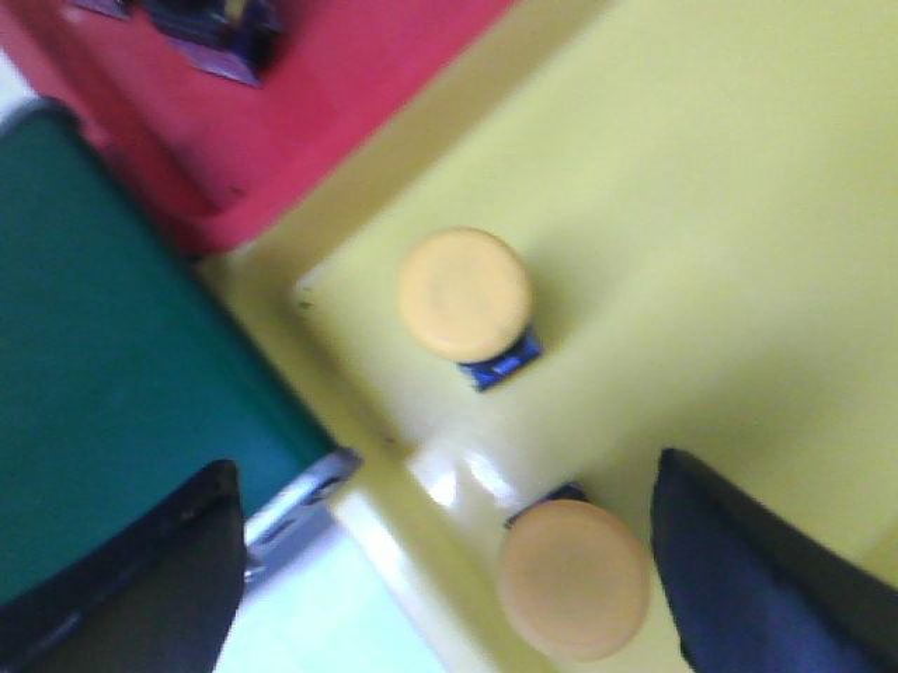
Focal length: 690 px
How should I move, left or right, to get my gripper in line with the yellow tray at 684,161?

Right

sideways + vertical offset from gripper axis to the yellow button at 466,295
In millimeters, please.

Right 3 millimeters; up 10 millimeters

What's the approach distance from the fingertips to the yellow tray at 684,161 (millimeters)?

Around 172 millimeters

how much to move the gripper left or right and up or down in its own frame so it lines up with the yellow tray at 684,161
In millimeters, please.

Right 87 millimeters; up 34 millimeters

